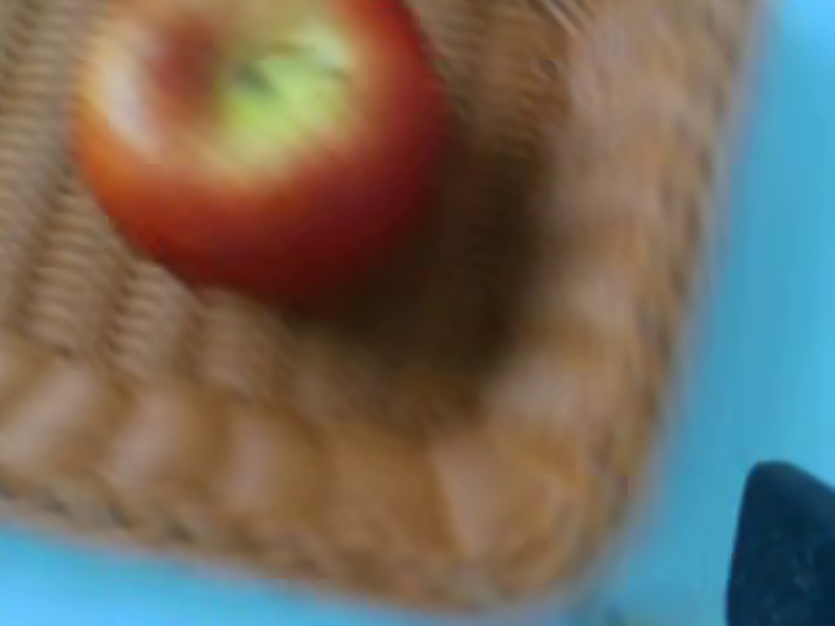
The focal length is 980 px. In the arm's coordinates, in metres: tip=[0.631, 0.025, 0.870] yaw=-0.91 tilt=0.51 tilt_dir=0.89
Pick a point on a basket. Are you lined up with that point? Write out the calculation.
Basket: at (433, 440)
Going straight down, the gripper lands at: (377, 413)
Gap right in the image ≈ 0.014 m
Gap up in the image ≈ -0.007 m
Image right, in the arm's axes = (cos(yaw), sin(yaw)) = (cos(-0.91), sin(-0.91)) = (0.614, -0.790)
Image up, in the arm's axes = (-sin(yaw), cos(yaw)) = (0.790, 0.614)
Move = gap right × image right + gap up × image up = 0.014 × (0.614, -0.790) + (-0.007) × (0.790, 0.614) = (0.003, -0.015) m
New position = tip + move = (0.631, 0.025) + (0.003, -0.015) = (0.634, 0.010) m
Distance to move = √(0.003² + (-0.015)²) = 0.015 m
Lined up (within 0.02 m)? 0.015 < 0.02, so yes
